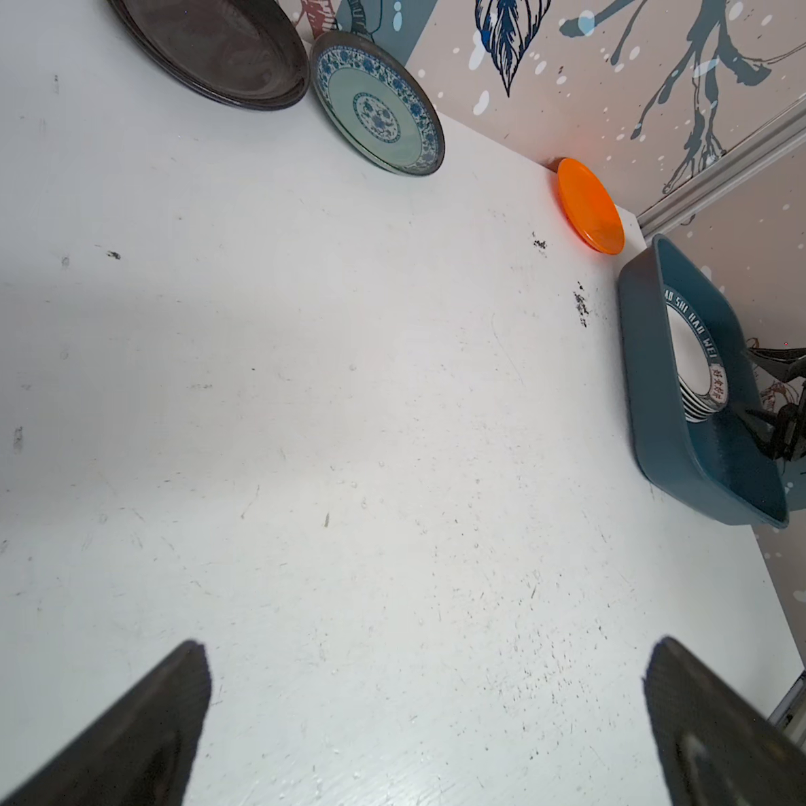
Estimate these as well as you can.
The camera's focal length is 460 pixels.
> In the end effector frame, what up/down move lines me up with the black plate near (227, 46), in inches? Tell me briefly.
6.2 inches up in the wrist view.
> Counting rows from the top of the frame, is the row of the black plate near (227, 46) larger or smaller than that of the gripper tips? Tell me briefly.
The row number is smaller for the black plate near (227, 46).
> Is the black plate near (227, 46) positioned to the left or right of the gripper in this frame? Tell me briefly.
left
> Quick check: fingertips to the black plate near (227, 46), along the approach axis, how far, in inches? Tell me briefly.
Looks like 15.1 inches.
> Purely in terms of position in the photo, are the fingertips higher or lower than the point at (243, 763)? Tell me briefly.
The fingertips are higher in the photo.
